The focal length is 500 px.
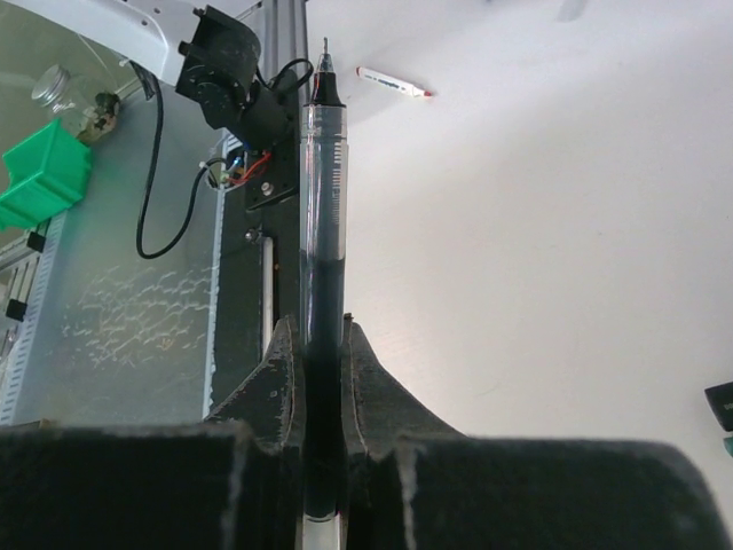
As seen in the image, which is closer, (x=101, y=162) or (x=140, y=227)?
(x=140, y=227)

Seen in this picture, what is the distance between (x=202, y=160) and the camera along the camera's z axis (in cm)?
63.7

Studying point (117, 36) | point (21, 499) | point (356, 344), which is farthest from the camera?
point (117, 36)

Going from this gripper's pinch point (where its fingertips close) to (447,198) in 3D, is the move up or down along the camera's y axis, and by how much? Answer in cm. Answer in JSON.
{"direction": "up", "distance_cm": 8.3}

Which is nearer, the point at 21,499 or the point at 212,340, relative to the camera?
the point at 21,499

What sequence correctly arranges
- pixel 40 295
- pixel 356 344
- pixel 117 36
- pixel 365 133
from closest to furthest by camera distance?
pixel 356 344 → pixel 117 36 → pixel 365 133 → pixel 40 295

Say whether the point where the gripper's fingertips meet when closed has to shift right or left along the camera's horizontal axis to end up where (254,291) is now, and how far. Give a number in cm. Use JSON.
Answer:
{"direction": "left", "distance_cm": 10.0}

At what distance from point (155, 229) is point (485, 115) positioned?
0.42 meters

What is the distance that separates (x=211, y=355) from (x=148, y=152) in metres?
0.40

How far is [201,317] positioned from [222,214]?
130 millimetres

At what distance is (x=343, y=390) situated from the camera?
0.309ft

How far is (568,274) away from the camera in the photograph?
1.175 feet

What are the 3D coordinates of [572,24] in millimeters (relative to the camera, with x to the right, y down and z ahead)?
(182, -223, 451)

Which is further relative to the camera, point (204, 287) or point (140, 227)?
point (140, 227)

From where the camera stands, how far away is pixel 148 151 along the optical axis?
72.1cm

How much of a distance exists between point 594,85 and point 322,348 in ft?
1.31

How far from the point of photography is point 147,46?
434 millimetres

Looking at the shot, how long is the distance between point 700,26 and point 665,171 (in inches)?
5.16

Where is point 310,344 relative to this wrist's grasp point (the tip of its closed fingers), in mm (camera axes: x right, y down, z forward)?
(0, -2, -41)

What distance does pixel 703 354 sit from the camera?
302mm

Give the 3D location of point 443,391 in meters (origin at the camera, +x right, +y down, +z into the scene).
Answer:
(0.055, 0.084, 0.363)

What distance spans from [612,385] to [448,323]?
11.7cm

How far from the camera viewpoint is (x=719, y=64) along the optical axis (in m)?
0.37

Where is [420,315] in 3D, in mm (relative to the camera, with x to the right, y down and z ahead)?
(42, 32, 398)

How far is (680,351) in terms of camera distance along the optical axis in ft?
1.01

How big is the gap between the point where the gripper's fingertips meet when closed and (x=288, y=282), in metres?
0.34

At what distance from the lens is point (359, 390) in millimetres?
93
